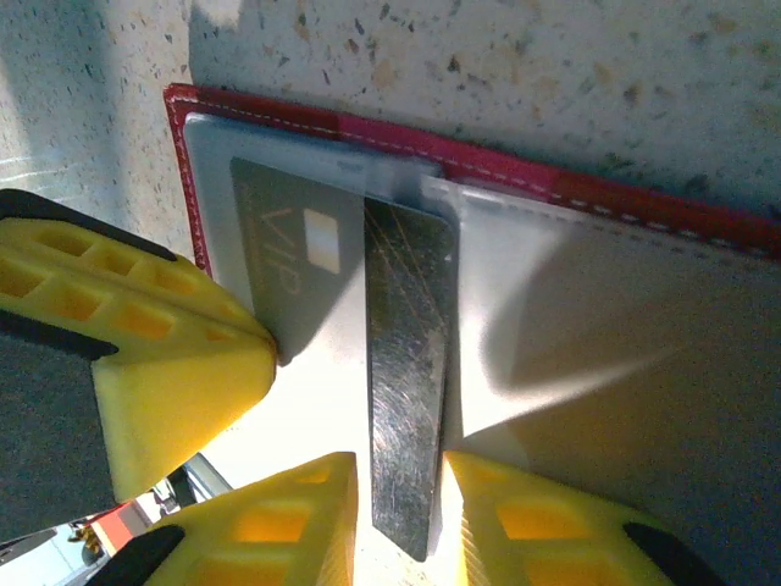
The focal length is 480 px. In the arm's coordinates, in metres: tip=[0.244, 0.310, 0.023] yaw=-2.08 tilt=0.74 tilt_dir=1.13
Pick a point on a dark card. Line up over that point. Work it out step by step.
Dark card: at (409, 341)
Going straight down, the gripper lands at: (418, 458)
Offset right in the image ≈ -0.002 m
Offset up in the image ≈ 0.028 m
Image right, in the arm's axes = (cos(yaw), sin(yaw)) = (cos(-2.08), sin(-2.08)) = (-0.487, -0.873)
Image up, in the arm's axes = (-sin(yaw), cos(yaw)) = (0.873, -0.487)
Move = offset right * image right + offset up * image up = -0.002 * (-0.487, -0.873) + 0.028 * (0.873, -0.487) = (0.025, -0.012) m
Goal = tip + move = (0.244, 0.310) + (0.025, -0.012) = (0.269, 0.298) m
Distance to move = sqrt(0.025^2 + (-0.012)^2) = 0.028 m
Lined up before moving (within 0.02 m)? 0.028 >= 0.02, so no
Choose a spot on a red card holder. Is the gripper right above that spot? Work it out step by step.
Red card holder: at (635, 205)
Going straight down, the gripper lands at: (418, 458)
Offset right in the image ≈ 0.028 m
Offset up in the image ≈ 0.058 m
Image right, in the arm's axes = (cos(yaw), sin(yaw)) = (cos(-2.08), sin(-2.08)) = (-0.487, -0.873)
Image up, in the arm's axes = (-sin(yaw), cos(yaw)) = (0.873, -0.487)
Move = offset right * image right + offset up * image up = 0.028 * (-0.487, -0.873) + 0.058 * (0.873, -0.487) = (0.037, -0.053) m
Goal = tip + move = (0.244, 0.310) + (0.037, -0.053) = (0.281, 0.257) m
Distance to move = sqrt(0.037^2 + (-0.053)^2) = 0.065 m
Lined up (within 0.02 m)? 0.065 >= 0.02, so no
